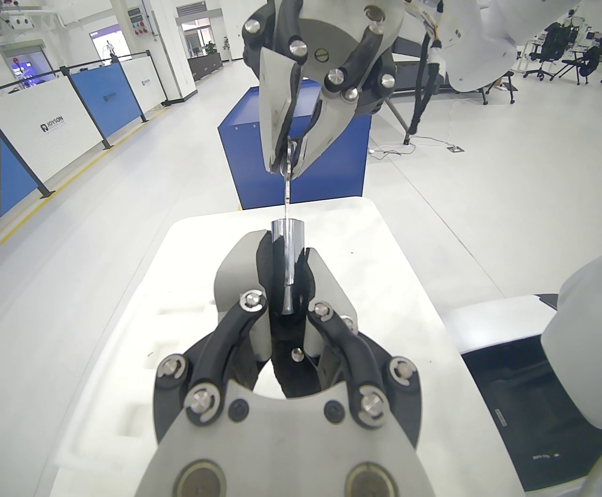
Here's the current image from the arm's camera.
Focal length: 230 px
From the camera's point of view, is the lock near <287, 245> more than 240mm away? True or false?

False

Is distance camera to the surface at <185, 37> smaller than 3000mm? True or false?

False

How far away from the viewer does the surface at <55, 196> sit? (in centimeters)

241.5cm.

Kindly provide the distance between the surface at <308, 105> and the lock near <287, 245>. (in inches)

Roughly 27.3in in a straight line.

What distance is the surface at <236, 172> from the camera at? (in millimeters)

Its depth is about 678mm.

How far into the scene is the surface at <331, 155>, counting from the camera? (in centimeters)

It's about 63.5cm away.

